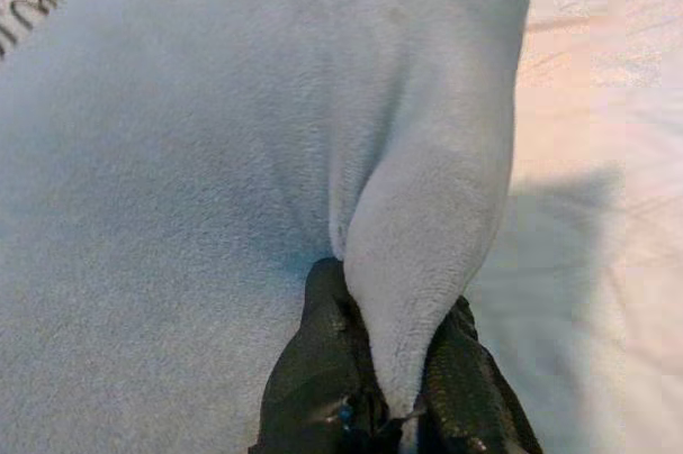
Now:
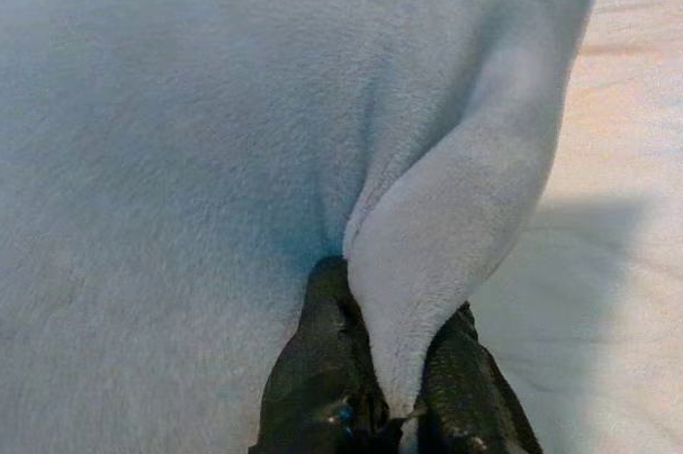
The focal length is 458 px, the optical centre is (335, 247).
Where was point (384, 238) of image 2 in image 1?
moved
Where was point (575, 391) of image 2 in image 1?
[507, 318]
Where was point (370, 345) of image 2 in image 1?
on the gripper
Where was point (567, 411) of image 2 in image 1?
[501, 334]
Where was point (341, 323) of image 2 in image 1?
on the gripper
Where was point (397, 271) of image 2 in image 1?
moved
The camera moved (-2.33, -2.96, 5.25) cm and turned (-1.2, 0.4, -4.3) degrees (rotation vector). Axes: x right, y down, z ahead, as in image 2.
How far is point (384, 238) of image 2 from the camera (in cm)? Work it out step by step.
In image 1: it moved, so can't triangulate
Estimated depth ≈ 8.3 cm
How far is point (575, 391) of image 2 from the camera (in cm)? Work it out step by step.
In image 1: (507, 318)
Lens distortion: small
Corrected for the turn = (507, 318) rotated by (1.2, -0.4, 4.3) degrees = (497, 321)
Shift in x = 497 − 575 = -78 px
Pixels from centre = 497 − 335 = 162 px
Depth = (focal length × move right − pixels from centre × move ahead) / shift = (458 × (-2.33) − 162 × 5.25) / (-78) = (-1067.14 − 850.5) / (-78) = -1917.64 / (-78) = 24.6 cm
